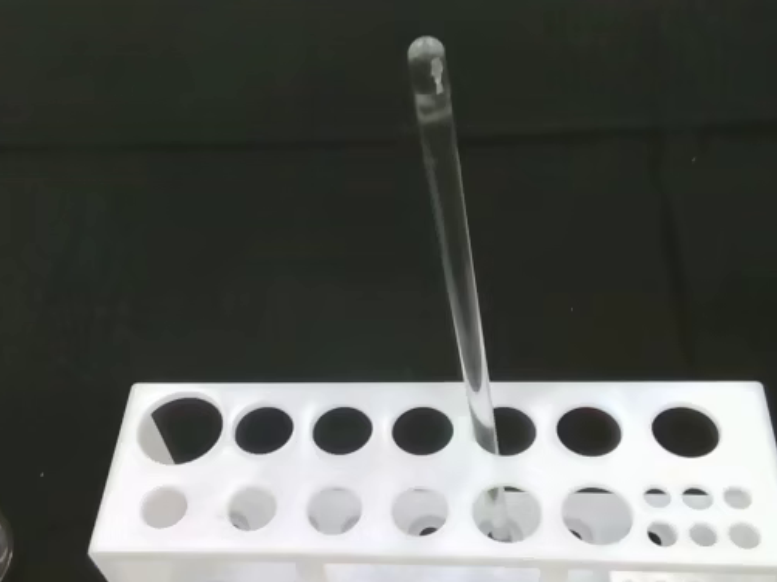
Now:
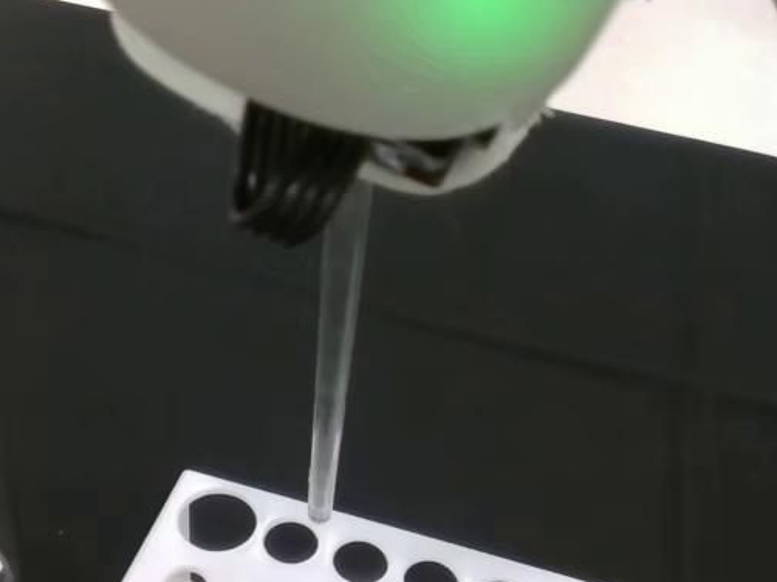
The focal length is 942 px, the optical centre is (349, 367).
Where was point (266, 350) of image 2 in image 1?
[205, 222]
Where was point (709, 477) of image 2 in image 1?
[705, 222]
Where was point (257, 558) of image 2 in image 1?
[232, 456]
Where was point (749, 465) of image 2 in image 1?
[745, 196]
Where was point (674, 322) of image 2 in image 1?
[633, 63]
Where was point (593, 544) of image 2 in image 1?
[596, 329]
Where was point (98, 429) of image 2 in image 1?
[51, 357]
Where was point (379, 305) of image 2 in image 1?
[313, 138]
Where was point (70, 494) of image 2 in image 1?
[41, 433]
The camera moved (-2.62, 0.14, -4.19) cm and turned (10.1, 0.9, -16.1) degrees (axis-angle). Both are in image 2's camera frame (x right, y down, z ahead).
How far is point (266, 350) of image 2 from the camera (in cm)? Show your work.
Same point in image 1: (205, 222)
Lens distortion: small
With the camera's turn undone = (205, 222) rotated by (-10.1, -0.9, 16.1) degrees = (215, 351)
Disparity in x = 215 - 266 = -51 px
Pixels from centre = 215 - 349 = -134 px
Depth = (focal length · move right - pixels from centre · move ahead) / disparity = (942 · (-2.62) - (-134) · (-4.19)) / (-51) = (-2468.04 - 561.46) / (-51) = -3029.5 / (-51) = 59.4 cm
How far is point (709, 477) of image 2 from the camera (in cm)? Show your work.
Same point in image 1: (705, 222)
Lens distortion: small
With the camera's turn undone = (705, 222) rotated by (-10.1, -0.9, 16.1) degrees = (690, 489)
Disparity in x = 690 - 709 = -19 px
Pixels from centre = 690 - 349 = 341 px
Depth = (focal length · move right - pixels from centre · move ahead) / disparity = (942 · (-2.62) - 341 · (-4.19)) / (-19) = (-2468.04 - (-1428.79)) / (-19) = -1039.25 / (-19) = 54.7 cm
